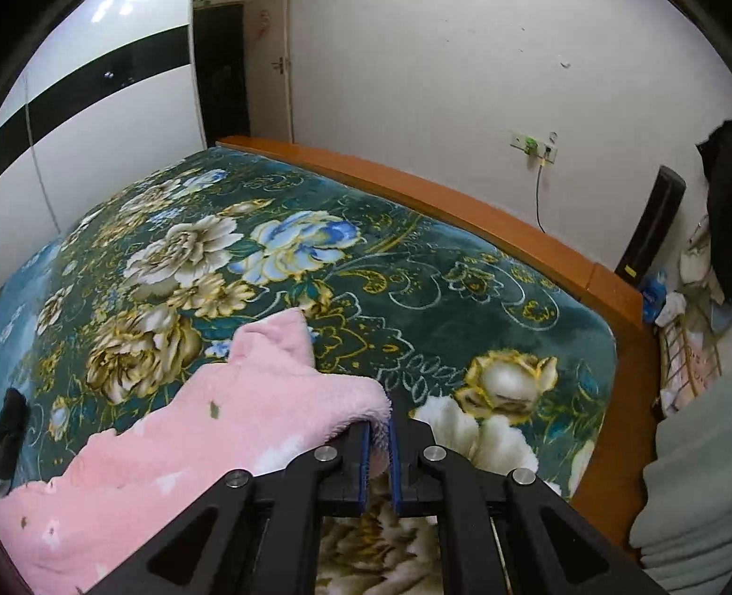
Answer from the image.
Q1. So which is further, the spot at pixel (587, 438) or the spot at pixel (163, 316)?
A1. spot at pixel (163, 316)

Q2. So which is further, the teal floral bed blanket located at (417, 281) or the spot at pixel (398, 244)?
A2. spot at pixel (398, 244)

Q3. So which is further, the spot at pixel (326, 564) or the spot at pixel (419, 361)?
A3. spot at pixel (419, 361)

Q4. So which is further, the spot at pixel (287, 123) or the spot at pixel (500, 223)?
A4. spot at pixel (287, 123)

Q5. Estimate the distance that separates the spot at pixel (419, 361) and the teal floral bed blanket located at (417, 281). (Unit: cm)
A5. 11.9

